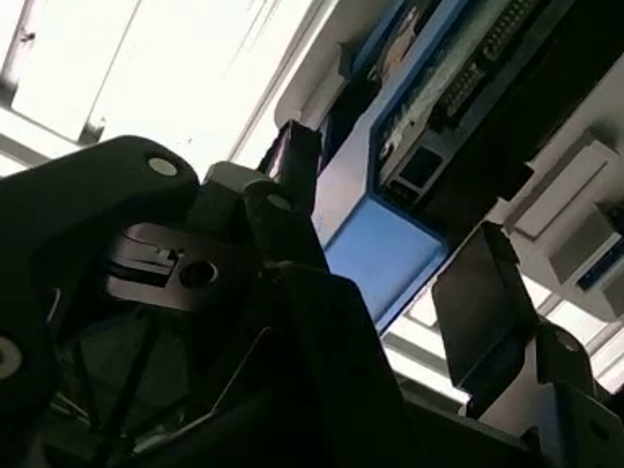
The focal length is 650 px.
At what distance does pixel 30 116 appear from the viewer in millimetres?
299

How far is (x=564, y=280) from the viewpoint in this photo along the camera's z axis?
0.290 meters

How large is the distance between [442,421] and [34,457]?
5.2cm

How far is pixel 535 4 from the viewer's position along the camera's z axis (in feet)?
0.371

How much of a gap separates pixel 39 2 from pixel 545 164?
0.226 m

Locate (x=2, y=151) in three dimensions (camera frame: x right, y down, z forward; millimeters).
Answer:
(-144, -38, 308)

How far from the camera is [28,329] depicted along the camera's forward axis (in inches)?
2.76

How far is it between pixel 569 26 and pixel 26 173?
93 millimetres

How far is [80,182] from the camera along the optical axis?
0.096 m

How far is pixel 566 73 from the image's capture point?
117 millimetres

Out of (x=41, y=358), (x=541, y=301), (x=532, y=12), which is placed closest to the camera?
(x=41, y=358)

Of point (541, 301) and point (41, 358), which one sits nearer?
point (41, 358)

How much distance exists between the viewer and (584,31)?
11.3cm

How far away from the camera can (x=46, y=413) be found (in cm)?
6.7

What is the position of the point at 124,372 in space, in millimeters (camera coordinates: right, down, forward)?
(-415, 309, 1448)

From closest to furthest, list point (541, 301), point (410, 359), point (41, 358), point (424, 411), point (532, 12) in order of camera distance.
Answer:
point (41, 358) < point (424, 411) < point (532, 12) < point (541, 301) < point (410, 359)

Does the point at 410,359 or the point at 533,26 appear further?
the point at 410,359

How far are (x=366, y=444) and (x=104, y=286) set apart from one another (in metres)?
0.052

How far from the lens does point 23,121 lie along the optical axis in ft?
0.978

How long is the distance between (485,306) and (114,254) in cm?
7.7

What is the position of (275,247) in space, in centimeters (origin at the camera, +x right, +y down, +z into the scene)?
(-0.6, 0.2, 10.5)

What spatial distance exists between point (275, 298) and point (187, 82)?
212 millimetres

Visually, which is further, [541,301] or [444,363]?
[444,363]
